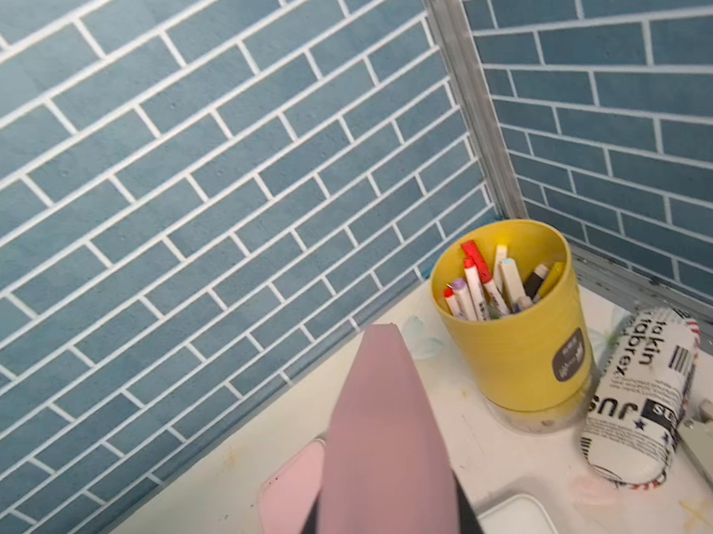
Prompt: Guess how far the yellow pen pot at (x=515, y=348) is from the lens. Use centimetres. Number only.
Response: 32.1

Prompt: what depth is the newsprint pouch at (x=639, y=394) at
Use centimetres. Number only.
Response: 34.4

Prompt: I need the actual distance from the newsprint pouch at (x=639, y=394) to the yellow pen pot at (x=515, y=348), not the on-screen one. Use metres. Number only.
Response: 0.119

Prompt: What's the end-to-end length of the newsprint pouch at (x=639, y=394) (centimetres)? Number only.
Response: 15.9

